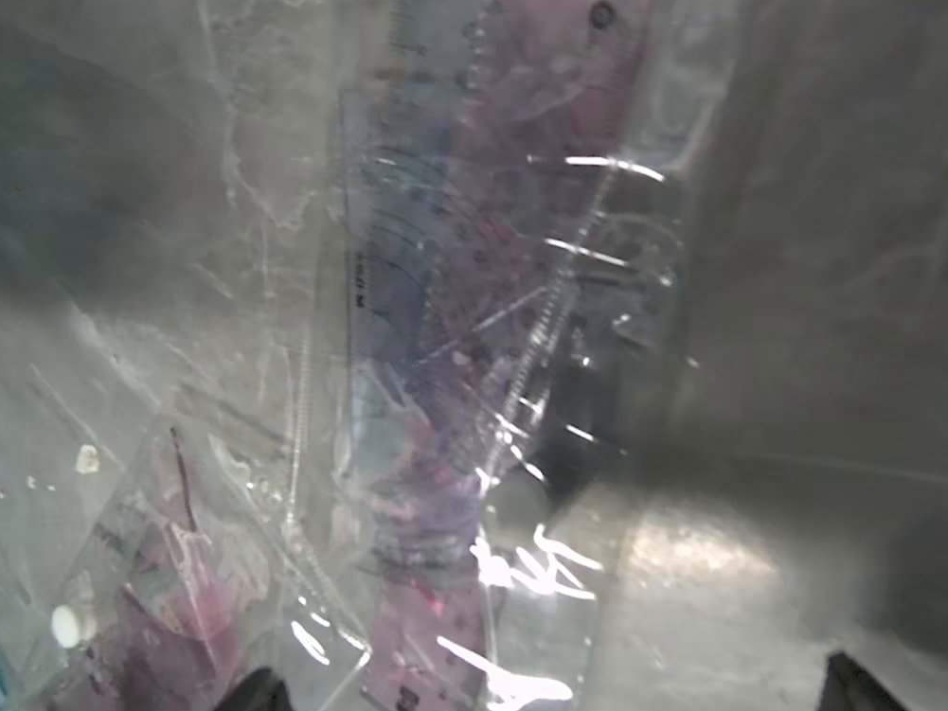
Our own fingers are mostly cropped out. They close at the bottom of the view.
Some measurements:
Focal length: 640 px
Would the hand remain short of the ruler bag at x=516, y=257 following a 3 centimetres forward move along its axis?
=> yes
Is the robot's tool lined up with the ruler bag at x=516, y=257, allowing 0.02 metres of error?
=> no
